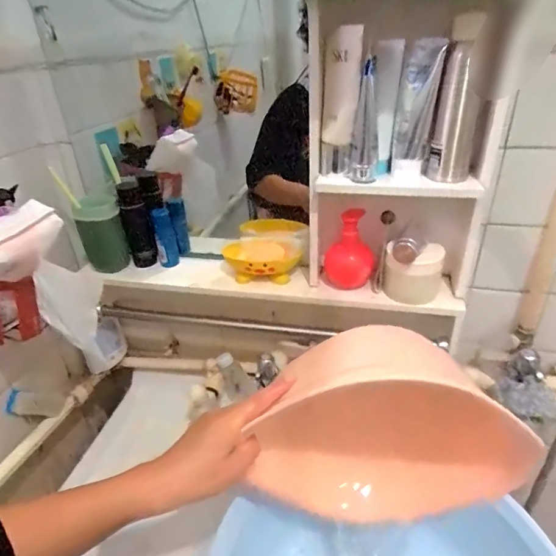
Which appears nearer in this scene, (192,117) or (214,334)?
(214,334)

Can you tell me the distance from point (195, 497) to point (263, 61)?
2.130 metres

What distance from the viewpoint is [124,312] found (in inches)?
29.23

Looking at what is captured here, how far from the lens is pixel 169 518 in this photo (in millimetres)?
755

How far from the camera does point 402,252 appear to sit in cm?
53.9

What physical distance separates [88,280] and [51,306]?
61mm

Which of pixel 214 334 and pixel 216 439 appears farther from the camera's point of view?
pixel 214 334

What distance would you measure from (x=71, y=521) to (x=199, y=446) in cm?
11.5

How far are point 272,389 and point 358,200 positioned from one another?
0.331 meters

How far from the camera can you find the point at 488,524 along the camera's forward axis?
0.557m

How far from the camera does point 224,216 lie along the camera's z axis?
1.644m

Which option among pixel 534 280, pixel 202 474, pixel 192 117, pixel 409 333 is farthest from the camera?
pixel 192 117

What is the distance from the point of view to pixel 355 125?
19.38 inches

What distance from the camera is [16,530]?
322 mm

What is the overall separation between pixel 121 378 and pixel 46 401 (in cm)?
17.4

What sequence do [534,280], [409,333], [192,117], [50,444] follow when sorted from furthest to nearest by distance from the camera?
[192,117]
[50,444]
[534,280]
[409,333]

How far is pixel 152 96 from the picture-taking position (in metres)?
1.026

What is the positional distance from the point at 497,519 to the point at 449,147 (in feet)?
1.628

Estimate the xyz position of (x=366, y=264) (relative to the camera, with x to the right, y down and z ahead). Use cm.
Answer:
(13.0, -1.9, 60.4)

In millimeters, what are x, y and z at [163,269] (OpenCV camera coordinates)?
(-195, -15, 700)

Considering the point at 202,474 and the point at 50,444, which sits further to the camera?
the point at 50,444

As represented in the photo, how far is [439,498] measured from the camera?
481 mm

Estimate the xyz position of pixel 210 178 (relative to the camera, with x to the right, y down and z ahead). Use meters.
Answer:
(-0.155, -0.227, 0.941)
